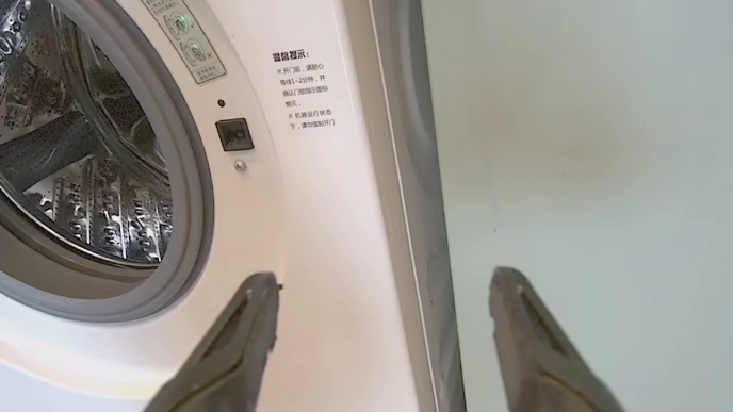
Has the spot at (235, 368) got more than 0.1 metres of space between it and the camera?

No.

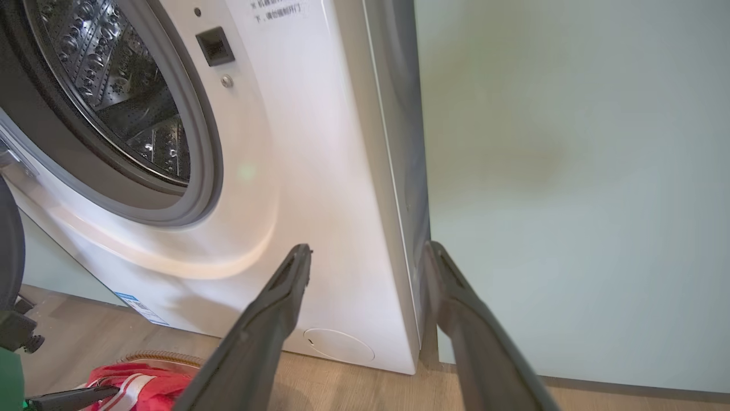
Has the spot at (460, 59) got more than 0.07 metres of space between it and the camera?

Yes.

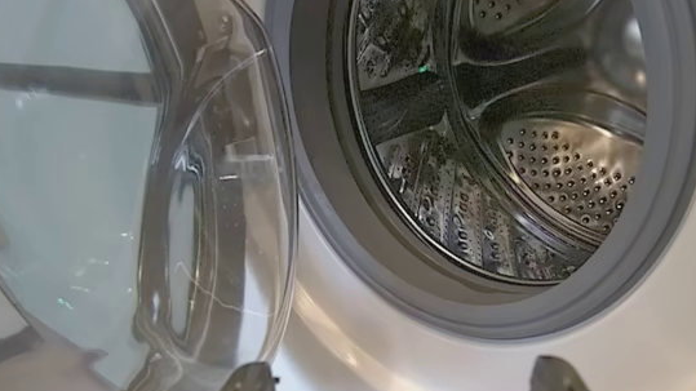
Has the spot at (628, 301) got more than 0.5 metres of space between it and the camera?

No.

